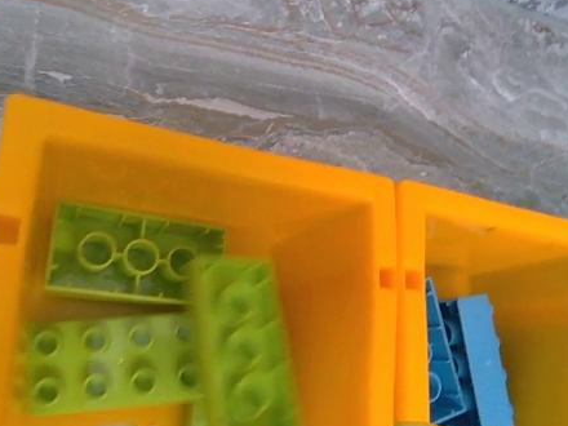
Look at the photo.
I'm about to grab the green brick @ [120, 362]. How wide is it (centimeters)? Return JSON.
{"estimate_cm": 3.1}
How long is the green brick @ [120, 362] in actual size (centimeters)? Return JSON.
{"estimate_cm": 5.7}
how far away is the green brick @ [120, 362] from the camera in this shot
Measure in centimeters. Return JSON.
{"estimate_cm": 17.9}
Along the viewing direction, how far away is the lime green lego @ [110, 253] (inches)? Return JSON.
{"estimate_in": 7.0}
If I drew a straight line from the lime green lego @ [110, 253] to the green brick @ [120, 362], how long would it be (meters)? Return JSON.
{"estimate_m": 0.039}
